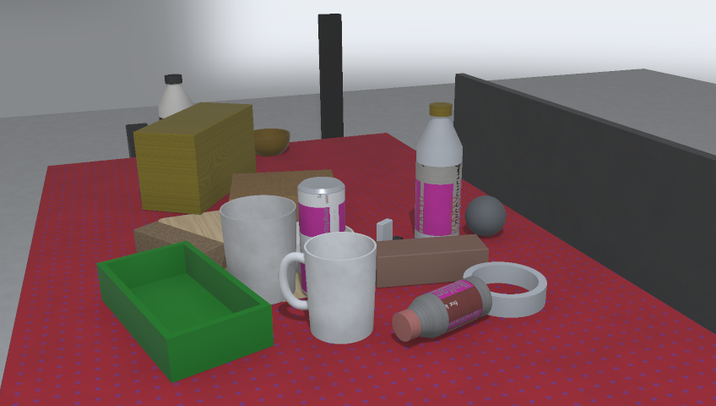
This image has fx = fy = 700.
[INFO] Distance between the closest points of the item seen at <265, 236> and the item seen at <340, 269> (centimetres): 3.5
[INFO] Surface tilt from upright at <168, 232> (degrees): 90
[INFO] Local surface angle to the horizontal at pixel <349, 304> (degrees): 88
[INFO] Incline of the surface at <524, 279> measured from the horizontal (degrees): 90
